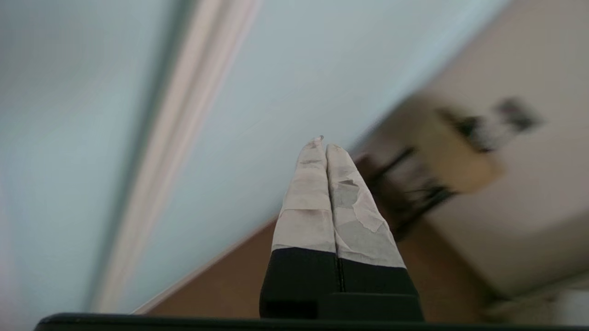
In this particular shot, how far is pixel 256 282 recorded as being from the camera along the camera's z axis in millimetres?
1051

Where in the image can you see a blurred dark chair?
[413,183]

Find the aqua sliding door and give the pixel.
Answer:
[276, 83]
